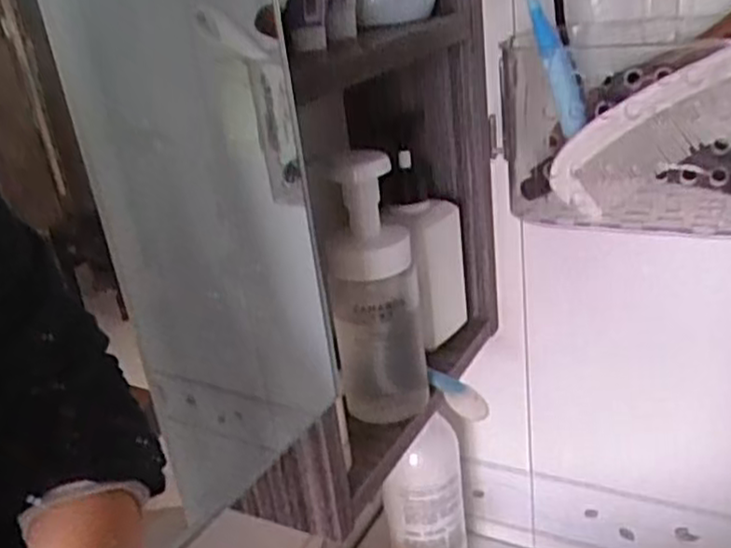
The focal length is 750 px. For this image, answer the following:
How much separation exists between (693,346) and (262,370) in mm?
462

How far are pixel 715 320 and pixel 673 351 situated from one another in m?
0.04

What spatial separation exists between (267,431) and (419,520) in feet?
0.95

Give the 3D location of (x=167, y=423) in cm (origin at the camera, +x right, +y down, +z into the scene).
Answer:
(-25.5, 19.2, 95.9)

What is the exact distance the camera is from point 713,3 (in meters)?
0.45

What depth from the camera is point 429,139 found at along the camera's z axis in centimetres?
53.5

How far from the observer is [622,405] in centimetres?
57.1

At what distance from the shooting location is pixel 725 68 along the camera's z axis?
36.6 centimetres

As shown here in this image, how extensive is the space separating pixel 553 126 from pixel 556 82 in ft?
0.08

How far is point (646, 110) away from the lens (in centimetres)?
39.3

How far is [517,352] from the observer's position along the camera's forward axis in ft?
1.97

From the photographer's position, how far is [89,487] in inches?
21.27

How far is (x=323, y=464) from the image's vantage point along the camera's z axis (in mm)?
384

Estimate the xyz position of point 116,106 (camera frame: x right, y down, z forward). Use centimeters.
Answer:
(-24.6, -16.5, 73.5)

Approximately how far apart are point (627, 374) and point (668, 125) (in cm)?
21.6

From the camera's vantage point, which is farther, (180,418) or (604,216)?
(180,418)

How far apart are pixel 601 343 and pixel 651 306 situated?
6.0cm

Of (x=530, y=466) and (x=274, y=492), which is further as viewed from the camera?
(x=530, y=466)

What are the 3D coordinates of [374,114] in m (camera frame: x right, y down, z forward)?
(0.006, -0.106, 0.493)

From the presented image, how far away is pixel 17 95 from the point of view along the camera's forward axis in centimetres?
77.6

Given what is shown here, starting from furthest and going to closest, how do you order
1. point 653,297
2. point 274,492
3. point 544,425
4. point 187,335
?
1. point 187,335
2. point 544,425
3. point 653,297
4. point 274,492

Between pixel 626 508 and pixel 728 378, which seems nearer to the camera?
pixel 728 378

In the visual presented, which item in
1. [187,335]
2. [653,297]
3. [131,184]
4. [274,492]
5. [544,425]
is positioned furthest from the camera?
[187,335]
